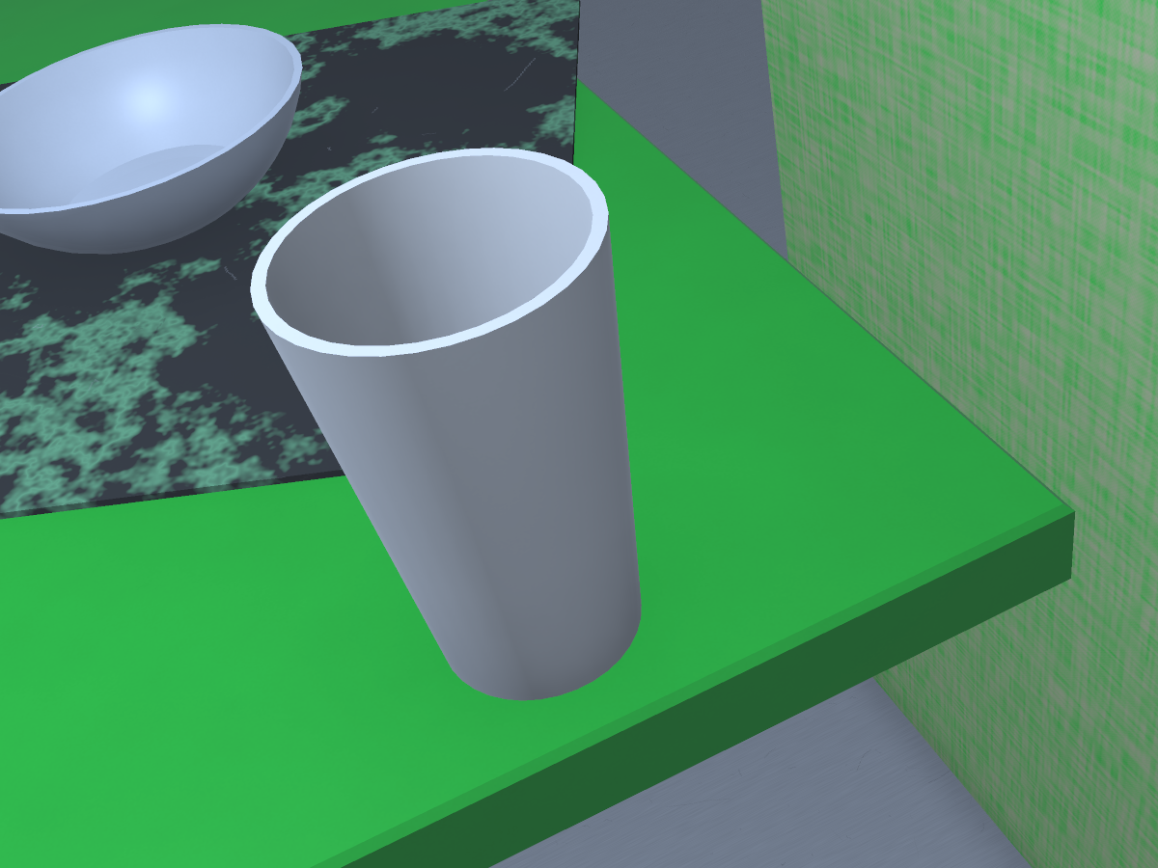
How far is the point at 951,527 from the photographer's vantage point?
33.7 centimetres

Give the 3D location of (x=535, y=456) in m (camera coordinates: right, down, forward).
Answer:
(-0.008, 0.004, 0.268)

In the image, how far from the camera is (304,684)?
0.337 meters

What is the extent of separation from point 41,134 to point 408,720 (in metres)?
0.335

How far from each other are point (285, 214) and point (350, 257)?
0.734 ft

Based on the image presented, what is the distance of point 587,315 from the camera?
0.850 feet

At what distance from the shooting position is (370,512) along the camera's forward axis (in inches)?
11.43

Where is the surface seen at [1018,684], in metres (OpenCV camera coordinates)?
(0.329, 0.187, 1.050)

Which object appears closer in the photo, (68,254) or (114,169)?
(68,254)

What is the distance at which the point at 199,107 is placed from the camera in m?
0.558

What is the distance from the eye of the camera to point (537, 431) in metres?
0.264

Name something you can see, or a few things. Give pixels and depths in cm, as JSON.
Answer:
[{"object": "cup", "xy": [475, 411], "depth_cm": 25.4}]

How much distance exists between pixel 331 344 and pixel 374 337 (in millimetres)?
58

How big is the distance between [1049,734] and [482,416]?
0.890 metres

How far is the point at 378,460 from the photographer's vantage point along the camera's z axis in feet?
0.876

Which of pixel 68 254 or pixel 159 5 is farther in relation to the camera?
pixel 159 5

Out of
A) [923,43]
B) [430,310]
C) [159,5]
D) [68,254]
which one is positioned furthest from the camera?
[923,43]

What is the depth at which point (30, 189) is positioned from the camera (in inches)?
20.93
